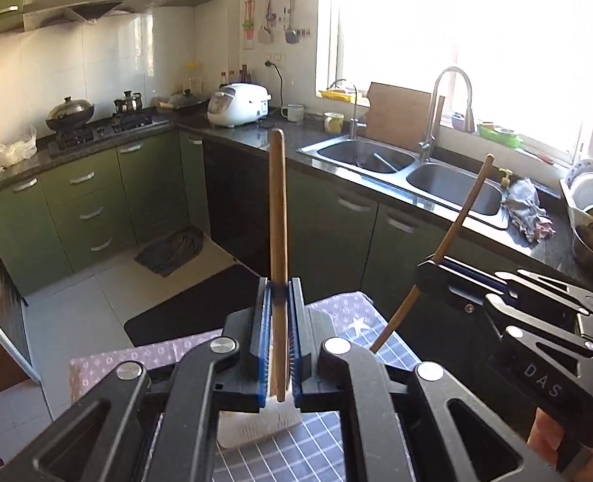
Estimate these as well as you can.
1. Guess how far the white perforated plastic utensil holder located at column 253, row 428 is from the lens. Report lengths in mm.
319 mm
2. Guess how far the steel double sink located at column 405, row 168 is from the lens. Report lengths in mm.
1035 mm
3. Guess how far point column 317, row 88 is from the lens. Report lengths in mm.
1479 mm
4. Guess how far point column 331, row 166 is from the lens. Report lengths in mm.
1015 mm
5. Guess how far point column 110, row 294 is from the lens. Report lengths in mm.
1459 mm
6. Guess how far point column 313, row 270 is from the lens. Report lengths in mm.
1269 mm
